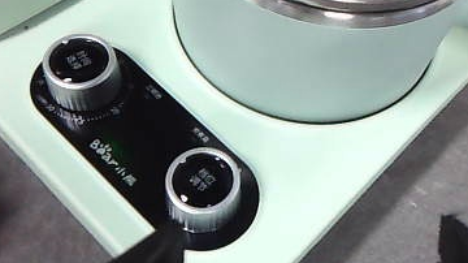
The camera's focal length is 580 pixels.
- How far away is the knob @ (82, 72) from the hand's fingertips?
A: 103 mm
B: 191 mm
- B
